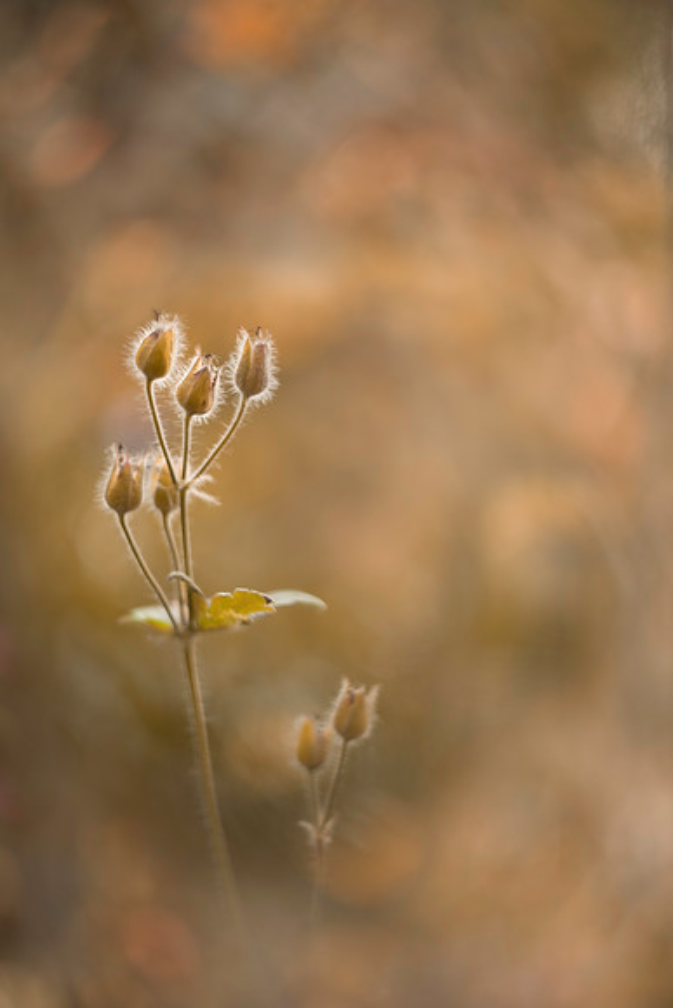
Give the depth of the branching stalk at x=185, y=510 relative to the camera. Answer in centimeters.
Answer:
The branching stalk at x=185, y=510 has a depth from the camera of 20.9 cm.
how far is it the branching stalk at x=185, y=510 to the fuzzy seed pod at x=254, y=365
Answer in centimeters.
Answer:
Between the branching stalk at x=185, y=510 and the fuzzy seed pod at x=254, y=365, the distance is 2.2 cm.
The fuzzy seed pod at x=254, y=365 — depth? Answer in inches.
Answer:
In this image, the depth of the fuzzy seed pod at x=254, y=365 is roughly 8.2 in.
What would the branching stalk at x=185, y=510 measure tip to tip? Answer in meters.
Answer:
Judging from the image, the branching stalk at x=185, y=510 is about 0.029 m long.
